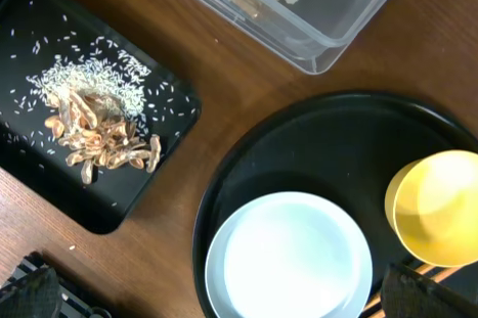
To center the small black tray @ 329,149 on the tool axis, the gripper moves 11.9 cm to the right and 7.9 cm down.
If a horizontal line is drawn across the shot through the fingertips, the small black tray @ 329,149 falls above it.
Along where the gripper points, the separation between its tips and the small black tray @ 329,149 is 27.9 cm.
